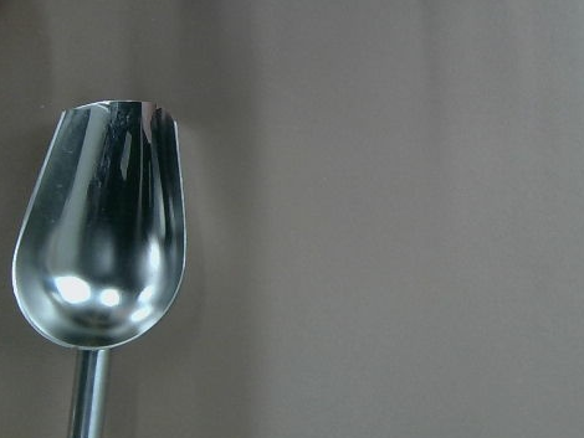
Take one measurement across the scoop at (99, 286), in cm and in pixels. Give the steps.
Actual size ≈ 9.0 cm
Edge pixels: (13, 260), (168, 308)
Size in pixels = √((168 − 13)² + (308 − 260)²) = 162 px
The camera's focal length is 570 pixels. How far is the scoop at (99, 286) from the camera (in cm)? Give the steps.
Distance from the camera = focal length × actual size ÷ size in pixels = 570 × 9.0 ÷ 162 = 31.7 cm
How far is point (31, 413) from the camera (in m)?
0.362
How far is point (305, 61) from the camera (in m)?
0.359
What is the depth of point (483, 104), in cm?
36.0
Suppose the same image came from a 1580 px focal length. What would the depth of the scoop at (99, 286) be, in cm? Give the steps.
Distance from the camera = focal length × actual size ÷ size in pixels = 1580 × 9.0 ÷ 162 = 87.8 cm
